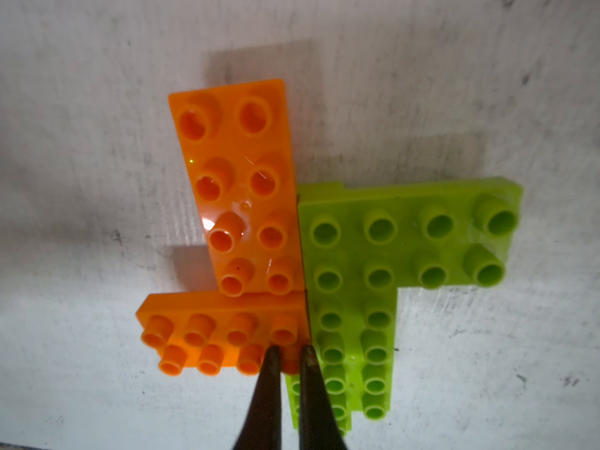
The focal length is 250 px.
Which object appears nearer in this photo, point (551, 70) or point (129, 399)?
point (551, 70)

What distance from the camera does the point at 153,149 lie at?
9.3 centimetres

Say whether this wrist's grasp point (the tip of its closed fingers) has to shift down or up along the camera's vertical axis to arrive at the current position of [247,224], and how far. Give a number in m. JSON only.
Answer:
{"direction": "up", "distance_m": 0.050}

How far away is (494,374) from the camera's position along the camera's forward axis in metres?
0.134

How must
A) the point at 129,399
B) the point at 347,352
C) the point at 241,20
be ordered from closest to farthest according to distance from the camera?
1. the point at 241,20
2. the point at 347,352
3. the point at 129,399

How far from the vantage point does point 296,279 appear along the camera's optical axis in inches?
3.55

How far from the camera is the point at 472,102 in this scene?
0.287ft

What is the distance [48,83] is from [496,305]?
7.78 inches

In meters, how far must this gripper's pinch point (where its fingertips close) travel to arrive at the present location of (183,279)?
0.059

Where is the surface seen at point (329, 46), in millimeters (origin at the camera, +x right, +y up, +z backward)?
(9, 53, -81)

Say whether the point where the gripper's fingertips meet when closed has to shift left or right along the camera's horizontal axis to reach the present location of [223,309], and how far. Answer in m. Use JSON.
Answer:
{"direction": "left", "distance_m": 0.024}

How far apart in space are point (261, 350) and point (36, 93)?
122mm

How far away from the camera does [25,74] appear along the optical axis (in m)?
0.083

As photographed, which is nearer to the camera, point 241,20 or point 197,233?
point 241,20

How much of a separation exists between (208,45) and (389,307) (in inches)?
4.08

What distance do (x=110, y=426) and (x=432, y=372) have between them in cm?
20.0

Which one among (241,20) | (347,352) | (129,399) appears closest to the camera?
(241,20)

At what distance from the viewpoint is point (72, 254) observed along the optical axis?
0.360 feet

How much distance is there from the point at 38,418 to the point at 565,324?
30.3 cm

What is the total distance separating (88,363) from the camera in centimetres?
13.7

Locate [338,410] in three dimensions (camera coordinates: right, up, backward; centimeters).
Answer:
(1.7, -7.7, -11.4)

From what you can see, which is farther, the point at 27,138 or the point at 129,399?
the point at 129,399

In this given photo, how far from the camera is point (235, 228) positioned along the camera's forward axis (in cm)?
8.0

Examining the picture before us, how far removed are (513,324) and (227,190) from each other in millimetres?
139

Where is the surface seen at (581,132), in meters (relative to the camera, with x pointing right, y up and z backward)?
(0.096, 0.029, -0.091)

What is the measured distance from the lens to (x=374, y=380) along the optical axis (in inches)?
4.29

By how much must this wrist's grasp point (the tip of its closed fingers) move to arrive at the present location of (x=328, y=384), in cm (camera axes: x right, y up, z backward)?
(1.6, -1.2, -1.0)
